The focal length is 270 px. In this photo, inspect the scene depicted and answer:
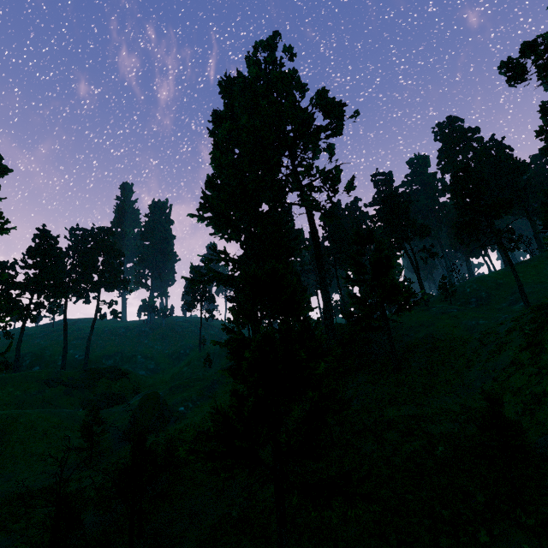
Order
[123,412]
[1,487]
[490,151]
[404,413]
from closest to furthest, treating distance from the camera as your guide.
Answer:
[404,413] → [1,487] → [123,412] → [490,151]

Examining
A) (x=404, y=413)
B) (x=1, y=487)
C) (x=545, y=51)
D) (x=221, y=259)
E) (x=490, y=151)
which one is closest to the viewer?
(x=404, y=413)

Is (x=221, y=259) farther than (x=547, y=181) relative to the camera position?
No

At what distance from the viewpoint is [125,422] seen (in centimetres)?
3844

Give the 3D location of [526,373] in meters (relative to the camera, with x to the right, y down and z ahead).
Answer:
(15.75, 6.23, 17.11)

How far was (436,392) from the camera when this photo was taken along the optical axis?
22.0m

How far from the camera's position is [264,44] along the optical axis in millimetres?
50219

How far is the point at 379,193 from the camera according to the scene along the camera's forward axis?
228 ft

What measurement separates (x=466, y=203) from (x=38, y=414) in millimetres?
69286

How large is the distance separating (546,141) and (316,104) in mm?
61447

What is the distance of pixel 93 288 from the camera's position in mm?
63969

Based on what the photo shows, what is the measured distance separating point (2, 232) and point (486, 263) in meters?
88.1

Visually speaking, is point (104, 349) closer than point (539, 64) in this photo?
No

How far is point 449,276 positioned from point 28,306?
96.7m

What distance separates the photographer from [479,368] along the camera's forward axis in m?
22.8

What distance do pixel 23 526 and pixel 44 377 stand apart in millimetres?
38812

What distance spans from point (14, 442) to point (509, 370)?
172ft

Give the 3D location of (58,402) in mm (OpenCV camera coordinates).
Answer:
(-37013, 22002, 47094)

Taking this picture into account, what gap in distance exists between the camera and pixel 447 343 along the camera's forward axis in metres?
31.0

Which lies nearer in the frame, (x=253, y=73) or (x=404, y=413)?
(x=404, y=413)

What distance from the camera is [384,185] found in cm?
7031

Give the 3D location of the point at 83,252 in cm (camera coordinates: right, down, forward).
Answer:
(-4724, -541, 6794)

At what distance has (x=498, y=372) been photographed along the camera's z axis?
803 inches
